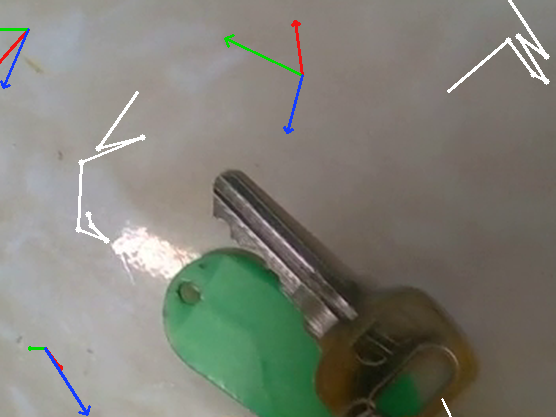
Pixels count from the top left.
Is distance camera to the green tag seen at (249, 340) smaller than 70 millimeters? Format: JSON {"estimate": false}
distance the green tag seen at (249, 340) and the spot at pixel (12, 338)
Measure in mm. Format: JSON {"estimate_mm": 54}
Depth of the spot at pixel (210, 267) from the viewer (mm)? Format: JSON {"estimate_mm": 107}
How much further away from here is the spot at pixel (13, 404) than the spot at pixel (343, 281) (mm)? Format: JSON {"estimate_mm": 30}
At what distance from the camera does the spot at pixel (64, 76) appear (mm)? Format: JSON {"estimate_mm": 114}
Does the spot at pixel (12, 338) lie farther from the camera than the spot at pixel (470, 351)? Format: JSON {"estimate": true}
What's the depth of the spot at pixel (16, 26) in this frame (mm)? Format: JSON {"estimate_mm": 116}
